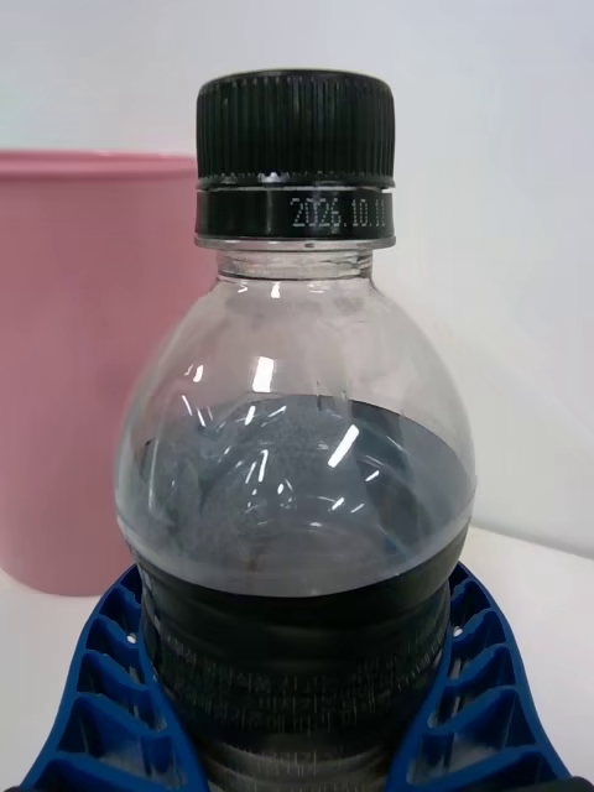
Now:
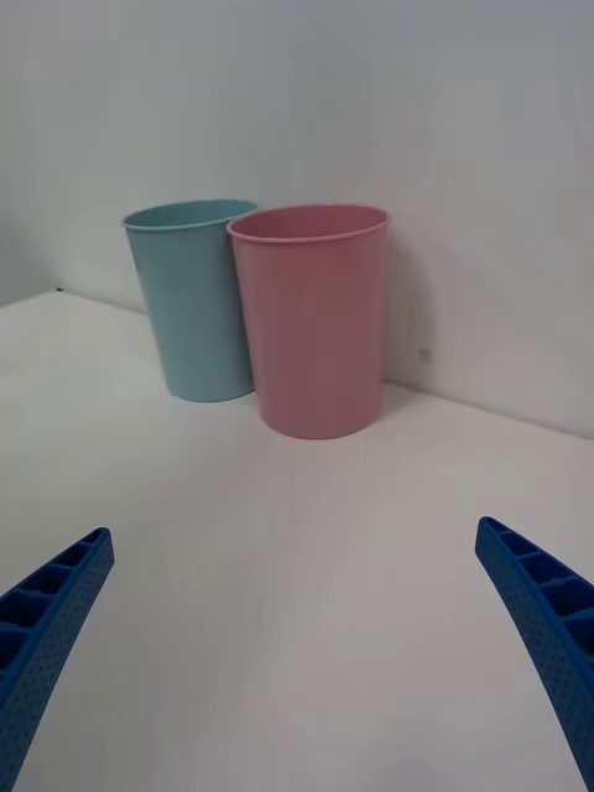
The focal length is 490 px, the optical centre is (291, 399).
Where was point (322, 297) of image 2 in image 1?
[63, 315]
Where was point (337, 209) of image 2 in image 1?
[127, 162]
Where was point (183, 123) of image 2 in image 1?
out of view
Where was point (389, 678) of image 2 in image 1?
out of view
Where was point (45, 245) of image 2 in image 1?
out of view
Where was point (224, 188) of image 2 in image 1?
out of view
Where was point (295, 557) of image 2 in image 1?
out of view
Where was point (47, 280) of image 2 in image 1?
out of view
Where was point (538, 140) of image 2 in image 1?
[485, 27]
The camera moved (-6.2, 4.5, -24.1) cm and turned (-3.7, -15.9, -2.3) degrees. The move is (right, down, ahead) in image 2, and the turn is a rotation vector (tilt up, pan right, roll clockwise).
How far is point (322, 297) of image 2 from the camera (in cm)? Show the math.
In image 1: (63, 315)
Lens distortion: small
Corrected for the turn = (63, 315) rotated by (3.7, 15.9, 2.3) degrees = (215, 284)
Parallax in x = 215 - 322 = -107 px
Pixels from centre = 215 - 291 = -76 px
Depth = (focal length * move right - pixels from centre * move ahead) / parallax = (490 * (-6.2) - (-76) * (-24.1)) / (-107) = (-3038 - 1831.6) / (-107) = -4869.6 / (-107) = 45.5 cm
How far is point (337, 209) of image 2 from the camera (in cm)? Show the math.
In image 1: (127, 162)
Lens distortion: small
Corrected for the turn = (127, 162) rotated by (3.7, 15.9, 2.3) degrees = (276, 131)
Parallax in y = 131 - 209 = -78 px
Pixels from centre = 131 - 399 = -268 px
Depth = (focal length * move down - pixels from centre * move ahead) / parallax = (490 * 4.5 - (-268) * (-24.1)) / (-78) = (2205 - 6458.8) / (-78) = -4253.8 / (-78) = 54.5 cm
